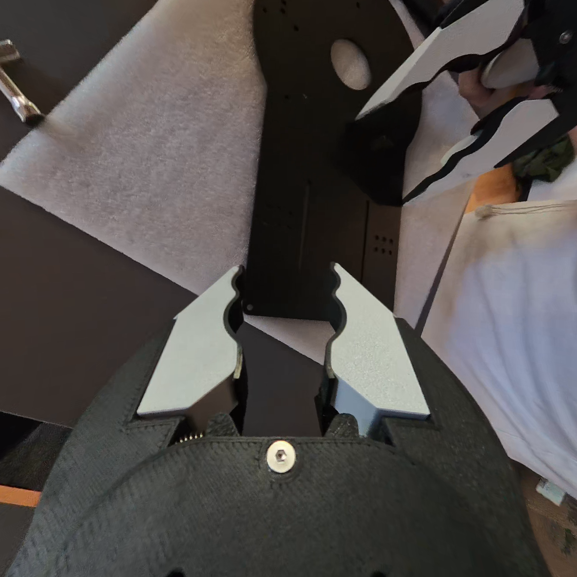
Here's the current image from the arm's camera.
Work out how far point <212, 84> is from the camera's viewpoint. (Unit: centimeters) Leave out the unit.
15.0
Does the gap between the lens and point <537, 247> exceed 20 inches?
No
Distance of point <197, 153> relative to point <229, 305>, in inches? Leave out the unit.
4.1
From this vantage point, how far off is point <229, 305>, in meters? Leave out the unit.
0.100
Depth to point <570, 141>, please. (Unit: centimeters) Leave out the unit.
199.7
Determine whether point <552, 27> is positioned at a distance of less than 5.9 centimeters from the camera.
No
